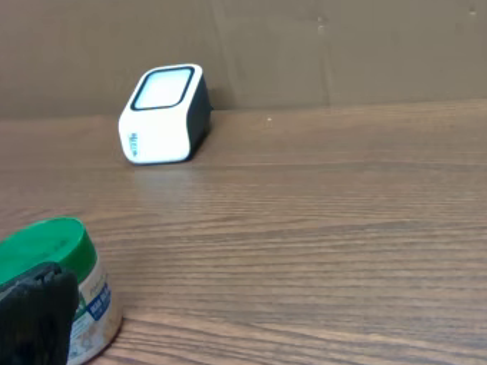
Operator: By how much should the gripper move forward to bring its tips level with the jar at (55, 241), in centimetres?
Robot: About 17.6 cm.
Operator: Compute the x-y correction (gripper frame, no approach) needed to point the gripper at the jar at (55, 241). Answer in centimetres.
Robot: Aligning the claw with the jar at (55, 241) in gripper coordinates takes 17.6 cm left and 13.4 cm down.
